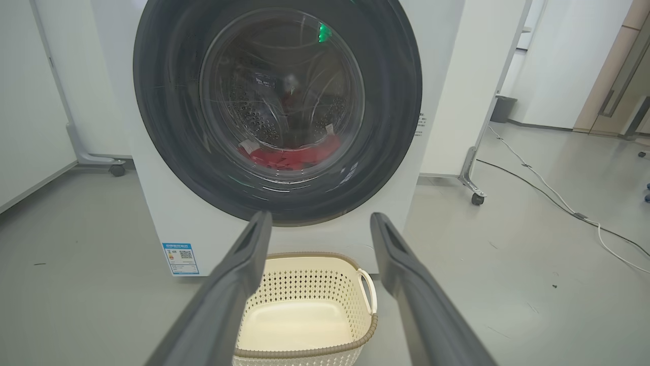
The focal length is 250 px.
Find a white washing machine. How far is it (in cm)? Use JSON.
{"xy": [278, 92], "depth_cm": 46.3}
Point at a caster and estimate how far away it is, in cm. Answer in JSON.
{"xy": [477, 200], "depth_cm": 111.3}
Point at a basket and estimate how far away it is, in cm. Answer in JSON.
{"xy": [307, 327], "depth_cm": 54.9}
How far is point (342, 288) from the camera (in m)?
0.576
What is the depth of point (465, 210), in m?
1.067
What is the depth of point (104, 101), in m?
0.955
